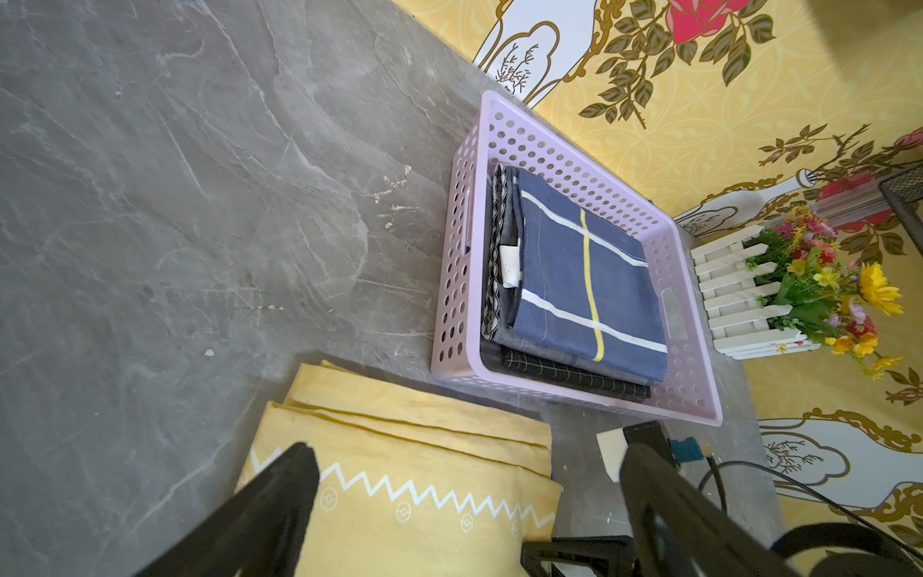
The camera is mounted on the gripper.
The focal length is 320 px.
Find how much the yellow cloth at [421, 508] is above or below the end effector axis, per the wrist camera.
14.4 centimetres down
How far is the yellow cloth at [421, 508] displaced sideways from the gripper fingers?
3.0 centimetres left
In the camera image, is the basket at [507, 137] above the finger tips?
yes
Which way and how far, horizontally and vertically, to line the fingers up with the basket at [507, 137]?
4.7 centimetres right, then 6.0 centimetres up
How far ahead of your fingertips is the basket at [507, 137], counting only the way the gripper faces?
31.3 centimetres
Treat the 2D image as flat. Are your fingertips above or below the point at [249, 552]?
above
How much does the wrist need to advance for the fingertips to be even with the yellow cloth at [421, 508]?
7.0 centimetres
